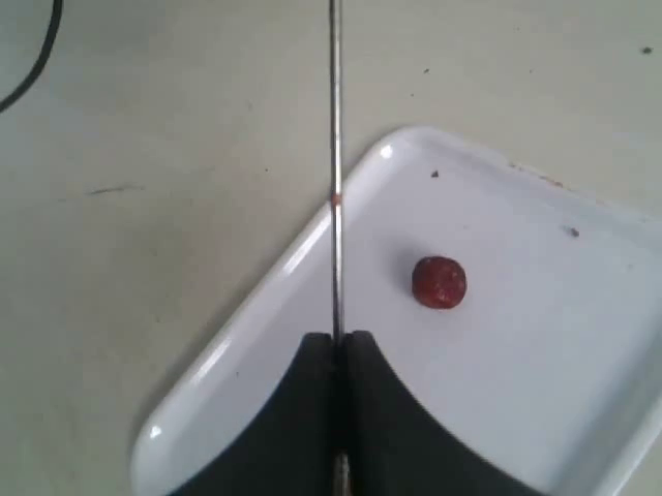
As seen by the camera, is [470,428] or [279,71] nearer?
[470,428]

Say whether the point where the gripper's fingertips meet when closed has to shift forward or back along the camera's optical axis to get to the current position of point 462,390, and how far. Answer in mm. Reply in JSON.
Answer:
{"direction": "forward", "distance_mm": 109}

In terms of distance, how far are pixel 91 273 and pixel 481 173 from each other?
291 mm

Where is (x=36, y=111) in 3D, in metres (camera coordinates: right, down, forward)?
(-0.317, -0.127, 0.557)

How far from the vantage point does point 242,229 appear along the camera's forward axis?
341 millimetres

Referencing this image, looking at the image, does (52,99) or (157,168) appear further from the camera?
(52,99)

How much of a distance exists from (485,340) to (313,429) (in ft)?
0.578

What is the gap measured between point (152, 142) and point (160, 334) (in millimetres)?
182

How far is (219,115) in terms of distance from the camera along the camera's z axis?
41.2 centimetres

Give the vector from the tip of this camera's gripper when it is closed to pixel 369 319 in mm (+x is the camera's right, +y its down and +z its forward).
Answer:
(19, 14, 145)

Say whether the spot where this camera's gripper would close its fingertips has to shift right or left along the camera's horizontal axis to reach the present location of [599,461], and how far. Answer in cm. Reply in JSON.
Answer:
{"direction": "right", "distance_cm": 10.0}

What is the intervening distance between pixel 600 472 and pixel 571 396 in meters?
0.030

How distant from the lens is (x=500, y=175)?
27.1 cm

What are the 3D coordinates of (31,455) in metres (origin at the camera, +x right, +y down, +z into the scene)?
(-0.190, 0.145, 0.327)

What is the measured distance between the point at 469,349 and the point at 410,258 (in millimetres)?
58

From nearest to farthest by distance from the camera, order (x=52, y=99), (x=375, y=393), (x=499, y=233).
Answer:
(x=375, y=393)
(x=499, y=233)
(x=52, y=99)

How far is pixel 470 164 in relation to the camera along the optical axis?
0.929 ft

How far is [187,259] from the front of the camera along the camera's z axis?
349 mm

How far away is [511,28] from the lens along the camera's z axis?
32.2cm

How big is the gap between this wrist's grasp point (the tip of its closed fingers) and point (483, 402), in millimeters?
130

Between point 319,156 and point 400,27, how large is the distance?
0.115 meters

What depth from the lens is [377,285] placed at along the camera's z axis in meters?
0.273

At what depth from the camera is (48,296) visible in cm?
39.6

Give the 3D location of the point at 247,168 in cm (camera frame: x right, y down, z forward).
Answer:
(-5.9, -4.3, 36.7)

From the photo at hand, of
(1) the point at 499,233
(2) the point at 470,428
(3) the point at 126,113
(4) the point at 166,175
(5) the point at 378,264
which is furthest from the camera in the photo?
(3) the point at 126,113

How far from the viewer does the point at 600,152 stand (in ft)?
0.845
